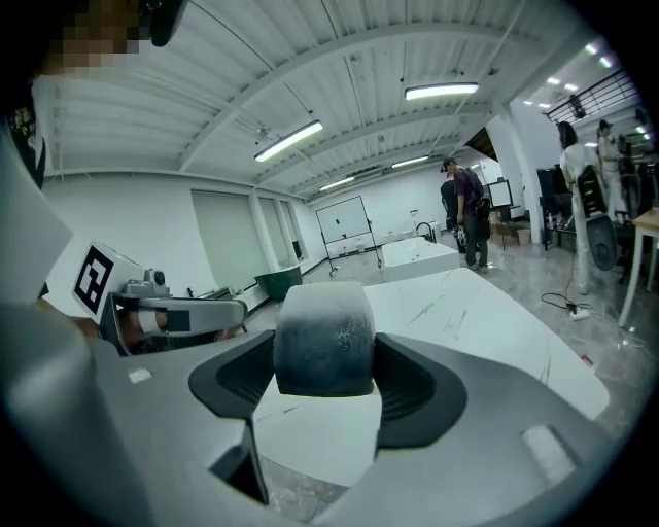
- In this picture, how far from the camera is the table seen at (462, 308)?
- It's 14.1 in away.
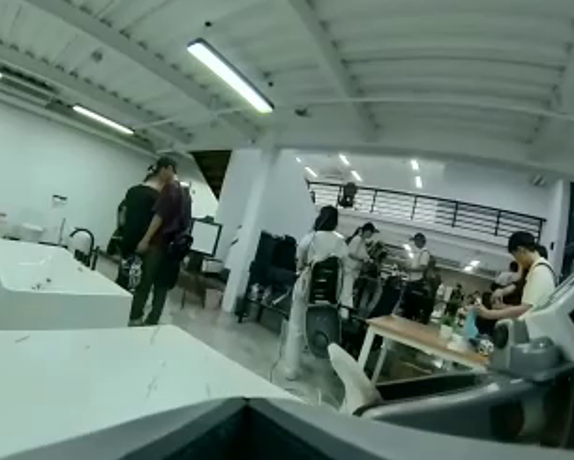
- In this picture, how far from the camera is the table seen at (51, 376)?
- It's 13.9 in away.
